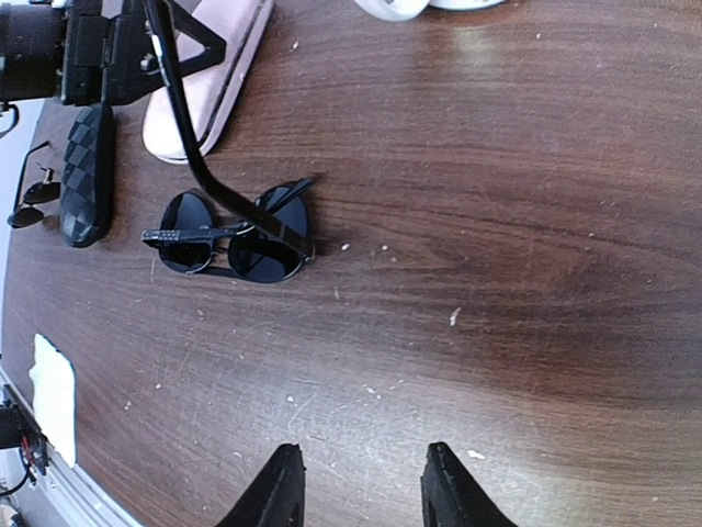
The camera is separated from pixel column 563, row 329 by 5.8 in.
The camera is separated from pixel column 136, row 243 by 10.6 in.
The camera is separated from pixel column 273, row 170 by 8.7 in.
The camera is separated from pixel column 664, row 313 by 5.1 in.
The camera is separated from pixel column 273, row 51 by 9.3 in.
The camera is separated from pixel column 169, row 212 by 9.7 in.
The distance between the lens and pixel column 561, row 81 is 6.2 in.
